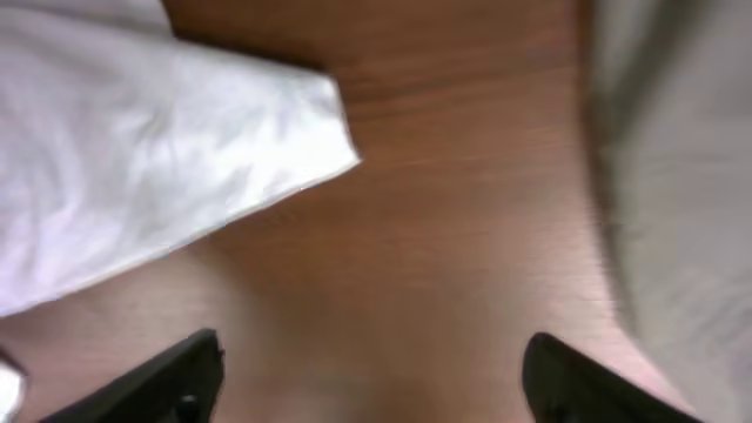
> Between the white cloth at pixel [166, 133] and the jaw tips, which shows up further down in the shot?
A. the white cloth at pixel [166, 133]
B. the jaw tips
B
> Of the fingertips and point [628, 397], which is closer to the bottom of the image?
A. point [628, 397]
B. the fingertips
A
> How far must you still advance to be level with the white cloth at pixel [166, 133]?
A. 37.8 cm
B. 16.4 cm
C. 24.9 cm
B
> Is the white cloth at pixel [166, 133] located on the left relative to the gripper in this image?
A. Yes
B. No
A
